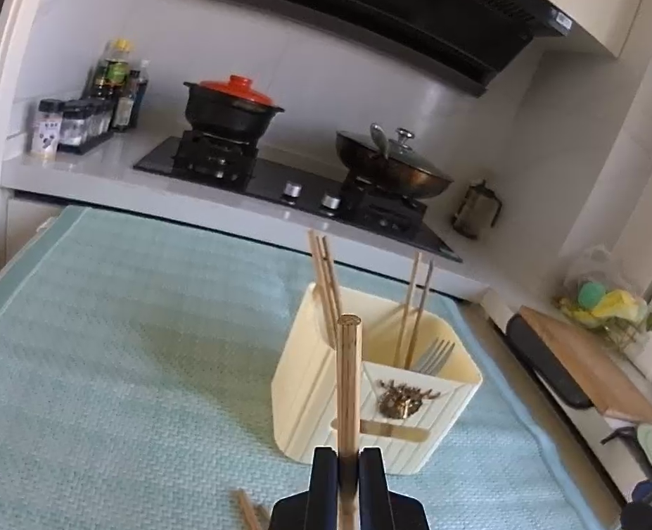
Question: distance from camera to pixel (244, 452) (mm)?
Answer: Depth: 352 millimetres.

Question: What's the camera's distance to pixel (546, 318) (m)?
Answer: Roughly 0.799 metres.

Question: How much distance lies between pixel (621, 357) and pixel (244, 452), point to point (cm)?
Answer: It comes to 96.2 centimetres.

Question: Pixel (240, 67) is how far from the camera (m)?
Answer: Pixel (240, 67) sits about 1.162 metres away.

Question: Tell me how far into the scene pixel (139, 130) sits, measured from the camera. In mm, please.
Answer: About 1111 millimetres from the camera.

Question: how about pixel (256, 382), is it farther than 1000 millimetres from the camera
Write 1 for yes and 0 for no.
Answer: 0

